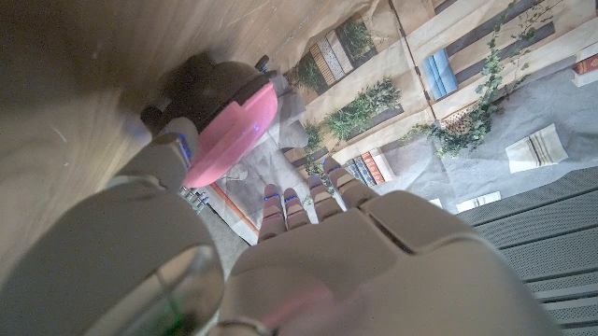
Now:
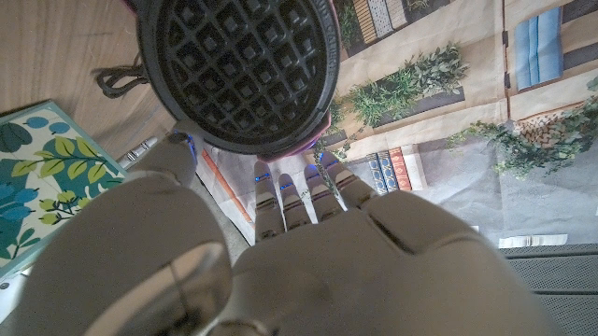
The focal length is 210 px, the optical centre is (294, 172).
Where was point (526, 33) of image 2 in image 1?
[429, 65]
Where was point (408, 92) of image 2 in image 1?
[365, 112]
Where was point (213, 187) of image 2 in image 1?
[224, 212]
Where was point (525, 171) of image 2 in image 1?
[456, 152]
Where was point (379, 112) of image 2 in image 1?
[348, 129]
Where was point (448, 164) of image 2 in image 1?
[405, 157]
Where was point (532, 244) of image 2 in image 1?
[479, 203]
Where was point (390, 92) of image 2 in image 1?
[352, 114]
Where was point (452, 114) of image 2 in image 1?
[399, 122]
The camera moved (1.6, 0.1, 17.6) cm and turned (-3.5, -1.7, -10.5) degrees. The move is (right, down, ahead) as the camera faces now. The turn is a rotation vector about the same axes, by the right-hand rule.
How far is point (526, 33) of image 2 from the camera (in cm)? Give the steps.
Same point in image 1: (429, 65)
Lens distortion: small, but non-square pixels can throw off triangulation
Depth ~ 39.5 cm
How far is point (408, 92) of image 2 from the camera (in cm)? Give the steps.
Same point in image 1: (365, 112)
Lens distortion: small, but non-square pixels can throw off triangulation
Depth ~ 51.6 cm
